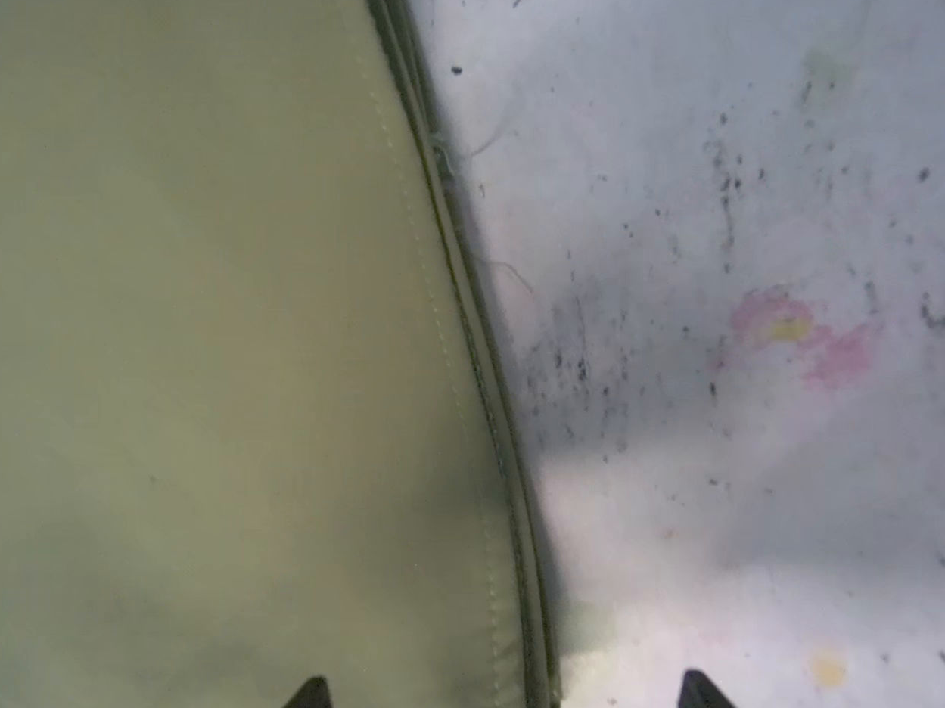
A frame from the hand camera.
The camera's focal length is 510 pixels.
Does the end effector need a leftward or rightward shift to align with the plain olive green cloth skirt at (140, 471)? -> left
How far must you still advance to be level with the plain olive green cloth skirt at (140, 471)? Round it. -> 7 centimeters
